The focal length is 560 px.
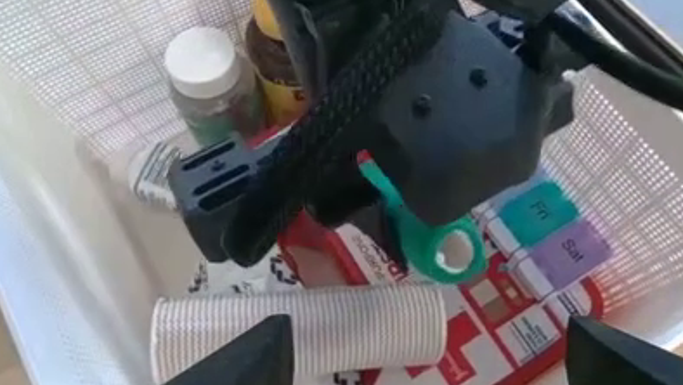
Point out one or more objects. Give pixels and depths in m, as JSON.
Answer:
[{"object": "red pouch", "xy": [470, 352], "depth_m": 0.338}, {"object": "white-capped bottle", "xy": [203, 70], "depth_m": 0.407}, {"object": "rainbow pill organizer", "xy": [548, 228], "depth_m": 0.346}, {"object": "amber bottle", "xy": [274, 70], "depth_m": 0.421}, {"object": "beige roll", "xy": [307, 330], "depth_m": 0.318}]

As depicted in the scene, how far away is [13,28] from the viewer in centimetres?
35.9

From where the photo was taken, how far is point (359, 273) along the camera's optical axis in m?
0.366

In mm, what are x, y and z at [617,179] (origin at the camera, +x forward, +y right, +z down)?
(314, 159, -8)

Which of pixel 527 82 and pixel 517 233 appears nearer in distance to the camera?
pixel 527 82

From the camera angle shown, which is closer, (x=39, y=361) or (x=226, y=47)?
(x=39, y=361)

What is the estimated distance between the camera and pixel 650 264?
0.314 meters

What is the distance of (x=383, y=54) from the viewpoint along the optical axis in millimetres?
170

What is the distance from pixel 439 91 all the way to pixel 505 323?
22.2 centimetres

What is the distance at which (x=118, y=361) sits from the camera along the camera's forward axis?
0.288m

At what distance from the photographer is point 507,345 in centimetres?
33.8

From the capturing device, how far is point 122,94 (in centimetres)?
43.8

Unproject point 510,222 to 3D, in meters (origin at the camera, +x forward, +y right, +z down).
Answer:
(0.352, 0.108, 0.019)

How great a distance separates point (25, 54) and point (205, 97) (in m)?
0.110

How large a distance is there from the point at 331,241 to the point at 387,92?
21.6 cm

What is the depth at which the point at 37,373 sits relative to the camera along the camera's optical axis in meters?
0.218

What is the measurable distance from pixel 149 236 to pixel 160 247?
0.013m

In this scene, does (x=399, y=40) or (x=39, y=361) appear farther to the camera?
(x=39, y=361)
